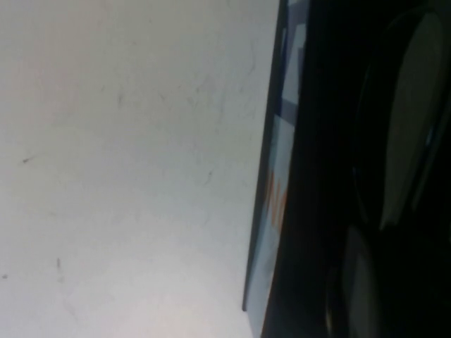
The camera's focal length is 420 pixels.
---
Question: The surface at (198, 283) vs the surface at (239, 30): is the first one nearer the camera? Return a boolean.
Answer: false

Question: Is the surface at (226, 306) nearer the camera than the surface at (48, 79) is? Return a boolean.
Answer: false

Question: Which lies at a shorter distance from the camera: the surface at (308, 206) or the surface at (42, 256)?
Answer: the surface at (308, 206)

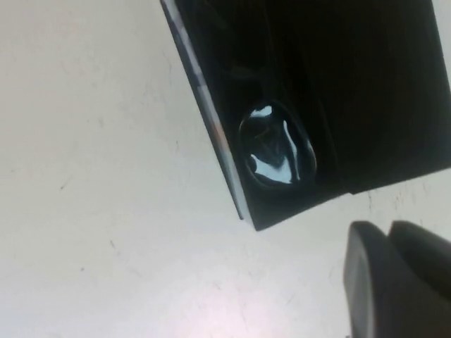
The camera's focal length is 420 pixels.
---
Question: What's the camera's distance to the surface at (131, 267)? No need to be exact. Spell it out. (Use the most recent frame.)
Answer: two hundred seventy-six millimetres

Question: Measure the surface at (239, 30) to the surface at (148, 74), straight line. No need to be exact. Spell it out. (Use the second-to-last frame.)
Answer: forty millimetres

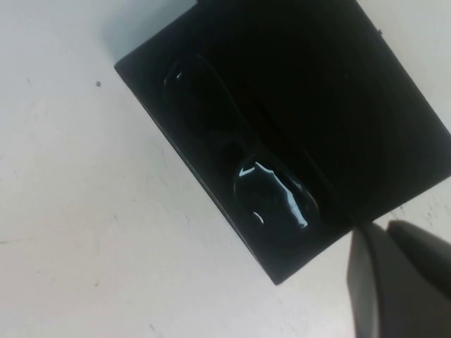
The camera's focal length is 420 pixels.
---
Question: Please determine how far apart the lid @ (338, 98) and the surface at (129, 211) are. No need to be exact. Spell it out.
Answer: one hundred fifty-two millimetres

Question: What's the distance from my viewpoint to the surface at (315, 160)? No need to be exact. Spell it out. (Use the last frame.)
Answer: two hundred fifty-two millimetres

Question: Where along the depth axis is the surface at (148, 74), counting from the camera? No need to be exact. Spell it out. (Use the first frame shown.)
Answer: one hundred sixty-seven millimetres

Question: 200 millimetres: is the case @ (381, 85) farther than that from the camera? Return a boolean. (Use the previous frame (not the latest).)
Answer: true

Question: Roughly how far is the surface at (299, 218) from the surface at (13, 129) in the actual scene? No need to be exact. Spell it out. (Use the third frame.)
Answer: one hundred ninety-five millimetres

